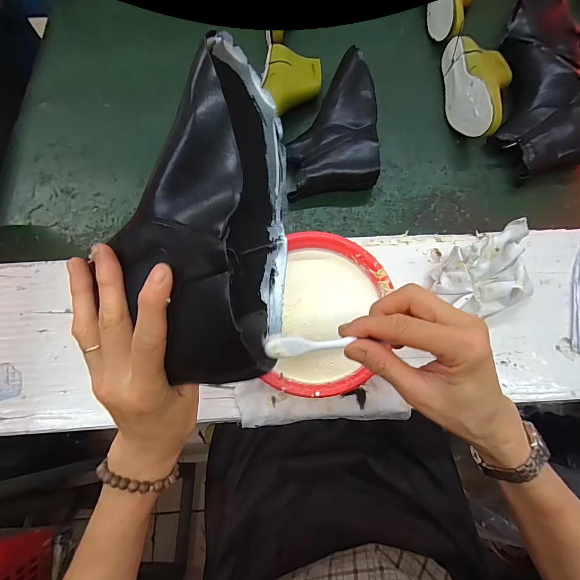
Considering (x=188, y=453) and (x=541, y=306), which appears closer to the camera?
(x=541, y=306)

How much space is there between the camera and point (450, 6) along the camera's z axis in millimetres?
604

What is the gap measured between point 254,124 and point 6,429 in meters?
0.471

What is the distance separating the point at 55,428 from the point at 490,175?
75.6 cm

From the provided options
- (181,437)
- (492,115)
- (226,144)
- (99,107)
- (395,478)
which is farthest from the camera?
(99,107)

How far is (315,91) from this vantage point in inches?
23.21

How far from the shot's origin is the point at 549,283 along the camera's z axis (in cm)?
45.7

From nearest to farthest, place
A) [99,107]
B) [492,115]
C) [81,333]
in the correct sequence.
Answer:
[81,333]
[492,115]
[99,107]

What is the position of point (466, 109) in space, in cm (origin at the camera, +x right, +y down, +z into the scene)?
(30.6, -31.2, 55.3)

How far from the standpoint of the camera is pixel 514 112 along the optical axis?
585mm

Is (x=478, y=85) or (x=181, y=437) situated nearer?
(x=181, y=437)

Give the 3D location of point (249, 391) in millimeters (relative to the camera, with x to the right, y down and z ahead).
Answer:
(-52, 128, 405)

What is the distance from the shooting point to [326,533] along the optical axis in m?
0.356

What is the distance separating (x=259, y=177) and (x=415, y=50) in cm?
61.7

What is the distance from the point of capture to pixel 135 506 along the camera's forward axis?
0.250 meters

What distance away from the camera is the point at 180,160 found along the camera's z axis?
20.3 cm

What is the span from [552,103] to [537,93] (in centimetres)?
3.6

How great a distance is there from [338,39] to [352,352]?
2.317 ft

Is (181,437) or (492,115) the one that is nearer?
(181,437)

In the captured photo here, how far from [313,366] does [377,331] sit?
0.492 ft

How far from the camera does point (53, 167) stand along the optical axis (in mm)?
577

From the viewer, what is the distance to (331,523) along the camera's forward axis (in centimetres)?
36.5

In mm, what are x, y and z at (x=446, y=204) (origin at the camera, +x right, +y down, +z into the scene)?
(263, -143, 535)
